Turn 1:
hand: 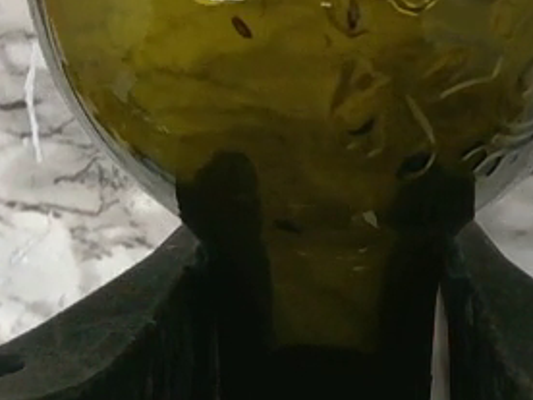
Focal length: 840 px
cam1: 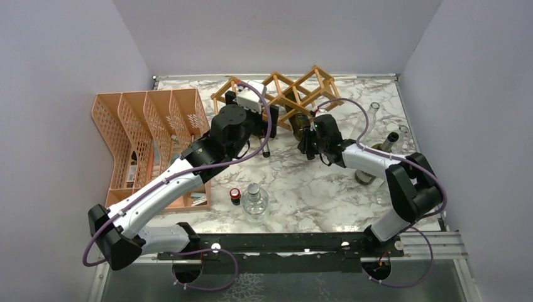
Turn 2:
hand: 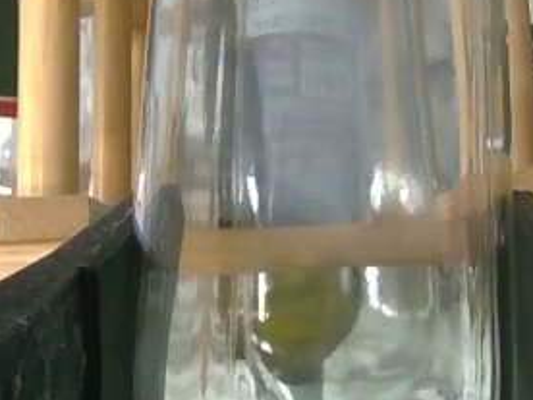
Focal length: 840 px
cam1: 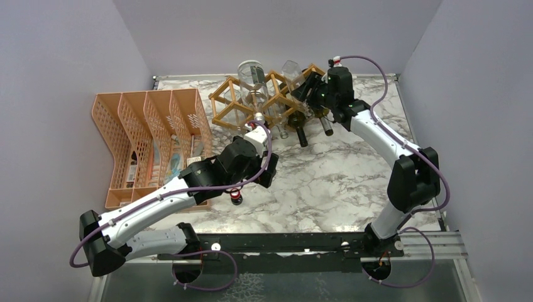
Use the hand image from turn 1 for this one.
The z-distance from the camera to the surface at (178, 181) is 10.6cm.
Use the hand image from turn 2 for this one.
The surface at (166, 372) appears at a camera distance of 12.0cm.
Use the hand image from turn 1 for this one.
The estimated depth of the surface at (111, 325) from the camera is 9.1cm.
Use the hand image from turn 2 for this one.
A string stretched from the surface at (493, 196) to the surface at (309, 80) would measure 3.3cm.
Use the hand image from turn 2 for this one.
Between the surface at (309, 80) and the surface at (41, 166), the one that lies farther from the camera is the surface at (41, 166).
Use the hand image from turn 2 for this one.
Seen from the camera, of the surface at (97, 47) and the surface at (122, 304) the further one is the surface at (97, 47).
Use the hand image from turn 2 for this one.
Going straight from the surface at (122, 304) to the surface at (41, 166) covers 7.7cm.
